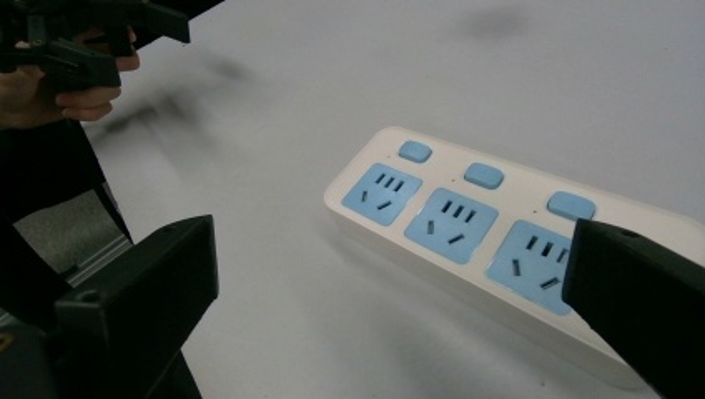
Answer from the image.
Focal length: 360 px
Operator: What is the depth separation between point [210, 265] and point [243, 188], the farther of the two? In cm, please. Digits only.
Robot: 18.7
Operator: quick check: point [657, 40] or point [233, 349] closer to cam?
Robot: point [233, 349]
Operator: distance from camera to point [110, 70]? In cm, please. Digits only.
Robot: 25.3
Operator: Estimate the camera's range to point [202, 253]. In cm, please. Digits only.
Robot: 8.7
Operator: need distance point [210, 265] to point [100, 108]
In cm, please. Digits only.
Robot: 34.4
